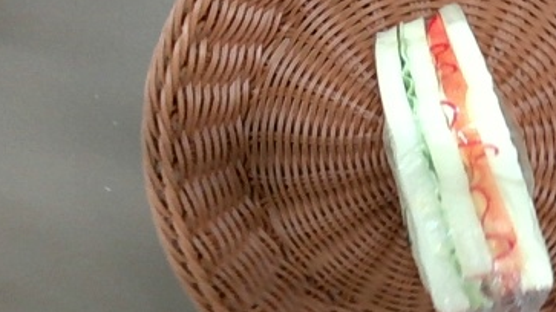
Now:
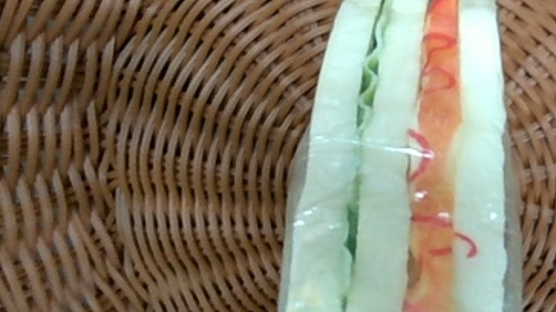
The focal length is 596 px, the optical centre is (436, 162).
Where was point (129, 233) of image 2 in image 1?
[285, 234]
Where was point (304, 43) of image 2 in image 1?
[356, 78]
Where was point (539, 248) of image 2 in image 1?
[544, 154]
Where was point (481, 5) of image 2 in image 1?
[456, 18]
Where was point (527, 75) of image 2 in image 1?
[498, 49]
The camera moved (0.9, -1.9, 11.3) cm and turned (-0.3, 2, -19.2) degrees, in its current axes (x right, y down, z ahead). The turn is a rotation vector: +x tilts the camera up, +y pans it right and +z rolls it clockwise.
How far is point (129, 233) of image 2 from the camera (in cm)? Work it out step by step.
Match in image 1: (285, 234)
Lens distortion: small
Without the rotation = (285, 234) rotated by (0.3, -2, 19.2) degrees = (248, 174)
Disparity in x = 248 - 129 = 119 px
Pixels from centre = 248 - 436 = -188 px
Depth = (focal length * move right - pixels from centre * move ahead) / disparity = (596 * 0.9 - (-188) * 11.3) / 119 = (536.4 - (-2124.4)) / 119 = 2660.8 / 119 = 22.4 cm
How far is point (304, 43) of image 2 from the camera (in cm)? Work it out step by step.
Match in image 1: (356, 78)
Lens distortion: small
Without the rotation = (356, 78) rotated by (0.3, -2, 19.2) degrees = (368, 49)
Disparity in x = 368 - 304 = 64 px
Pixels from centre = 368 - 436 = -68 px
Depth = (focal length * move right - pixels from centre * move ahead) / disparity = (596 * 0.9 - (-68) * 11.3) / 64 = (536.4 - (-768.4)) / 64 = 1304.8 / 64 = 20.4 cm
